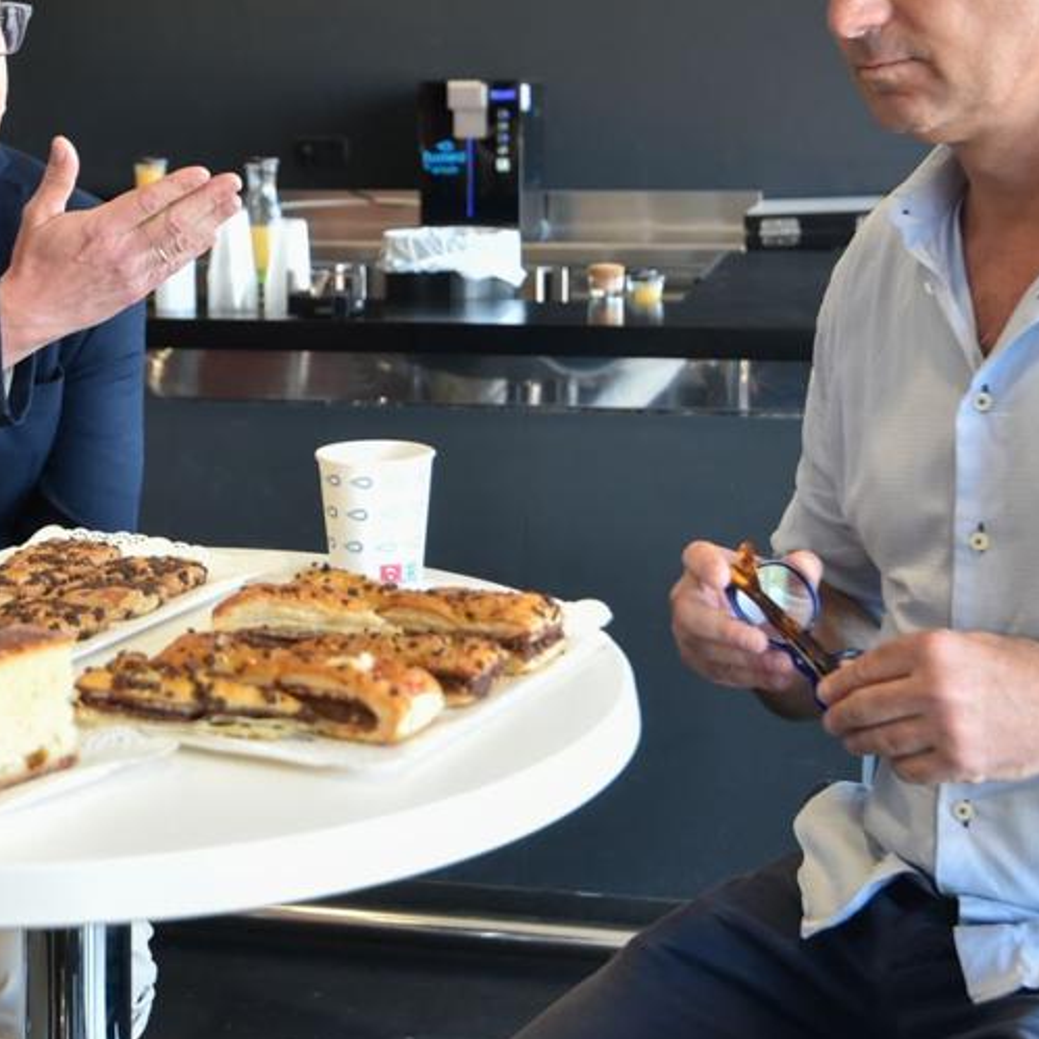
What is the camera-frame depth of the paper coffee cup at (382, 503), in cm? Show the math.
Edge pixels: (378, 439), (378, 581)
True span parallel to the image plane ≈ 13.9 cm
Apparent span = 581 - 439 = 142 px
Focal length ≈ 2160 px
Depth = focal length · true span / apparent span = 2160 · 13.9 / 142 = 211.4 cm
